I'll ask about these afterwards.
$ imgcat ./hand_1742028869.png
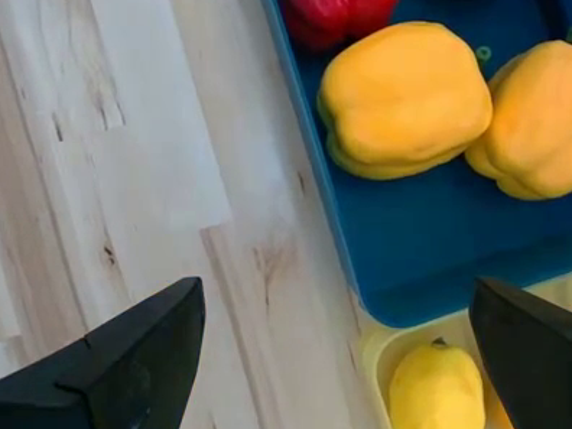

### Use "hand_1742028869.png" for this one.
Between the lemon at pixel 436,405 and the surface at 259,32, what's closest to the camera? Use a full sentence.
Measured from the camera, the closer of the lemon at pixel 436,405 and the surface at 259,32 is the lemon at pixel 436,405.

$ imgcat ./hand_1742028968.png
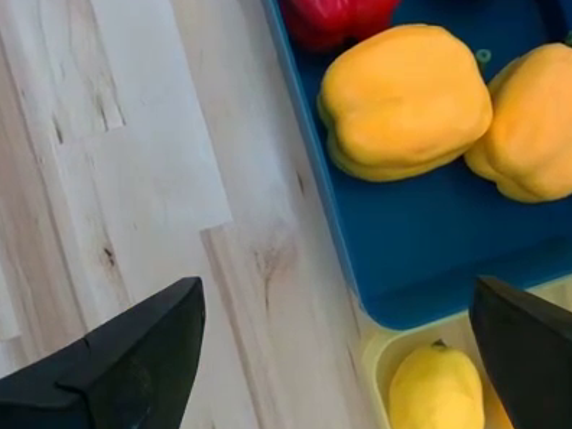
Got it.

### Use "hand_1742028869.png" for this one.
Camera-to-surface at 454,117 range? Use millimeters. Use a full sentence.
The surface at 454,117 lies at roughly 215 millimeters from the camera.

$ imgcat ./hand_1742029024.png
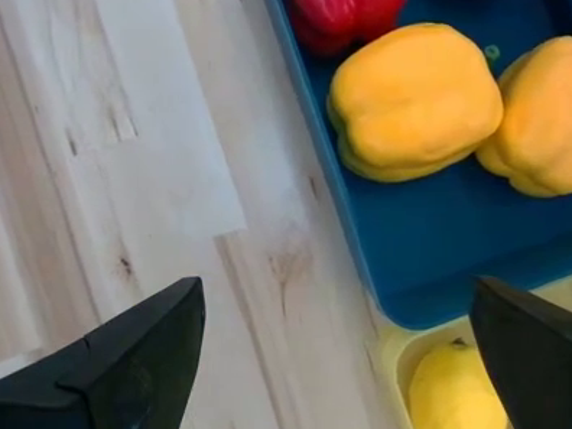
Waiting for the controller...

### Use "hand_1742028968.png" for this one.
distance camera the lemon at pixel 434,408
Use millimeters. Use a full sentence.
Relative to the camera, the lemon at pixel 434,408 sits at a depth of 233 millimeters.

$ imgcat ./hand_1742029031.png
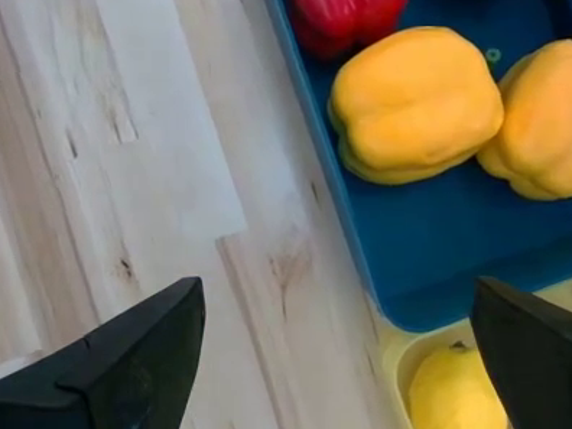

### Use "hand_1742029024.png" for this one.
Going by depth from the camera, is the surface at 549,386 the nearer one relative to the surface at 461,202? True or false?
true

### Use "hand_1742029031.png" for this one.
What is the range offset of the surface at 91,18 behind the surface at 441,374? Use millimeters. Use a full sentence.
Seen from the camera, the surface at 91,18 lies further off than the surface at 441,374 by about 39 millimeters.

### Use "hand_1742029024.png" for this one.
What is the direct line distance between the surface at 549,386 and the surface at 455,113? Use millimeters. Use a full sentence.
The estimated distance from the surface at 455,113 to the surface at 549,386 is 161 millimeters.

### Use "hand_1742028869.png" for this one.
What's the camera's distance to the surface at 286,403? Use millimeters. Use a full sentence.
The depth of the surface at 286,403 is 269 millimeters.

